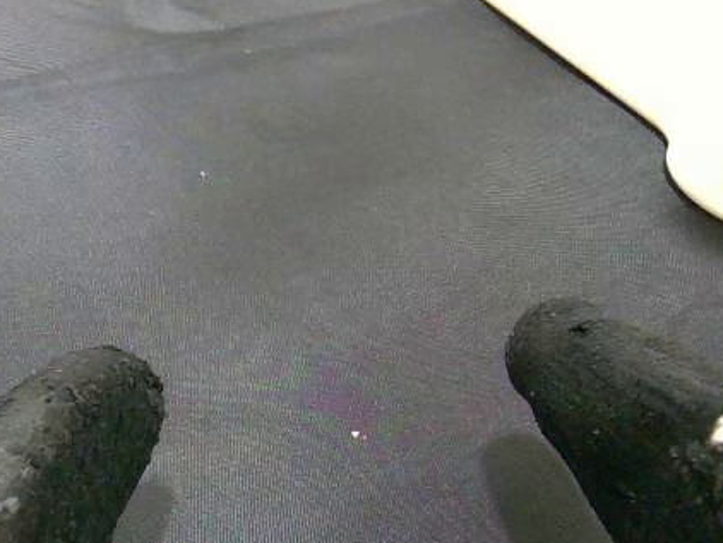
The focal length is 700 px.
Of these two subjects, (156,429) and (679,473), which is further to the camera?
(156,429)

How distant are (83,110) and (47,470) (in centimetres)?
14.3

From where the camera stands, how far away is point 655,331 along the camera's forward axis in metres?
0.153

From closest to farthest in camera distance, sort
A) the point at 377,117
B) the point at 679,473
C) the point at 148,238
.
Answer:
the point at 679,473
the point at 148,238
the point at 377,117

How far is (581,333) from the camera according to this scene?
8.9cm

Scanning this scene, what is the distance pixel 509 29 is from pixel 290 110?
94mm

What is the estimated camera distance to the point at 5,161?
16.8cm

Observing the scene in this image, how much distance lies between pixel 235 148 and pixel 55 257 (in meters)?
0.057

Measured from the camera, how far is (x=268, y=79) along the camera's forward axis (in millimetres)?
208

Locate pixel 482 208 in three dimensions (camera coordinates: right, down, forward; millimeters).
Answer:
(30, -16, 178)

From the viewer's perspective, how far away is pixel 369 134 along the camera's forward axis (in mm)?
195

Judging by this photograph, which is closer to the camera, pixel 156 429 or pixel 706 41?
pixel 156 429

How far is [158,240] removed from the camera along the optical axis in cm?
15.7

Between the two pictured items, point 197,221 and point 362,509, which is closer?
point 362,509

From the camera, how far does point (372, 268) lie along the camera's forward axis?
159mm

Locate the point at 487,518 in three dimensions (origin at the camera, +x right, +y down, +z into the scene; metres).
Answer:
(0.021, 0.042, 0.117)

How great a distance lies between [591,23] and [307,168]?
0.107m

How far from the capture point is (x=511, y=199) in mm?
182

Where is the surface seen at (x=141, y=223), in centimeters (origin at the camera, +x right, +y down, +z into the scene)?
(-5.1, -1.1, 15.9)

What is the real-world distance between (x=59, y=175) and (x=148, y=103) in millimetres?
37

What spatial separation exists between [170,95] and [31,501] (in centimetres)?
15.3

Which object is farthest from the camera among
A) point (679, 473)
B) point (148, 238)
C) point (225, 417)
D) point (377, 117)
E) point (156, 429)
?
point (377, 117)

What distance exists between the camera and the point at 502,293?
6.18 inches
